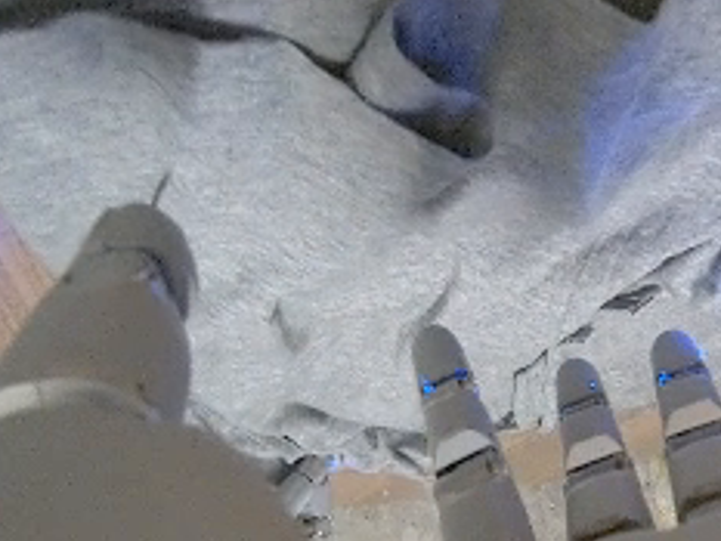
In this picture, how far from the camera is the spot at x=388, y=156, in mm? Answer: 200 millimetres
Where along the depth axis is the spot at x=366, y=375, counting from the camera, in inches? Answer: 14.2 inches
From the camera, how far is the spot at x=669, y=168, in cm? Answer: 20.9 centimetres
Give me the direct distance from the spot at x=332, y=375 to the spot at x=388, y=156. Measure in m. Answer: 0.174 metres
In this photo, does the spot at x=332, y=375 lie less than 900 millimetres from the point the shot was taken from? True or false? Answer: True
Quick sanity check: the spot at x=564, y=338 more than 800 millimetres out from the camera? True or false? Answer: False
